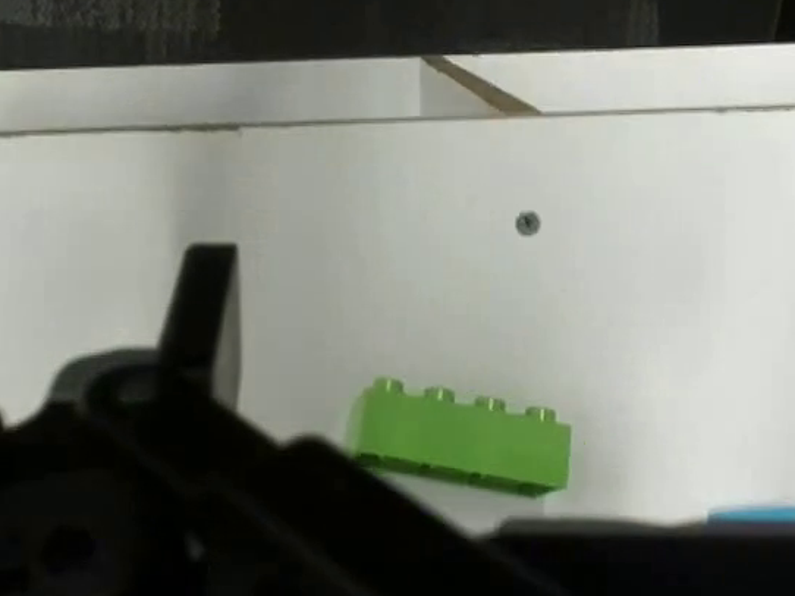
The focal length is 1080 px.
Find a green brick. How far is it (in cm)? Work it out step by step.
Location: (465, 438)
Opposite edges: (349, 417), (569, 458)
Span in pixels = sqrt((569 - 349)**2 + (458 - 417)**2) = 224 px
True span ~ 6.6 cm
Depth = focal length * true span / span in pixels = 1080 * 6.6 / 224 = 31.8 cm
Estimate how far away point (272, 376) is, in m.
0.338
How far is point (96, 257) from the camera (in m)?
0.333
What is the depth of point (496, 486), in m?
0.330
